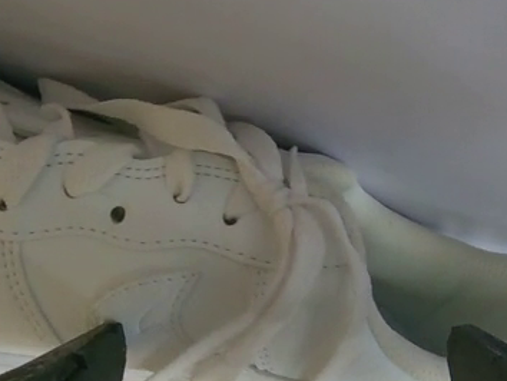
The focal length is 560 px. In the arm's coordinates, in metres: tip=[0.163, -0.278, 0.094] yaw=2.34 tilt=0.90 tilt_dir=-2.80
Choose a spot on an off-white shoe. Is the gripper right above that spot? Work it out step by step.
Off-white shoe: at (10, 221)
Where the gripper would land: (285, 334)
Gap right in the image ≈ -0.063 m
Gap up in the image ≈ 0.029 m
Image right, in the arm's axes = (cos(yaw), sin(yaw)) = (cos(2.34), sin(2.34)) = (-0.696, 0.718)
Image up, in the arm's axes = (-sin(yaw), cos(yaw)) = (-0.718, -0.696)
Move = gap right × image right + gap up × image up = -0.063 × (-0.696, 0.718) + 0.029 × (-0.718, -0.696) = (0.023, -0.065) m
Goal = tip + move = (0.163, -0.278) + (0.023, -0.065) = (0.186, -0.343) m
Length of the move = √(0.023² + (-0.065)²) = 0.069 m
Lined up (within 0.02 m)? 0.069 ≥ 0.02, so no
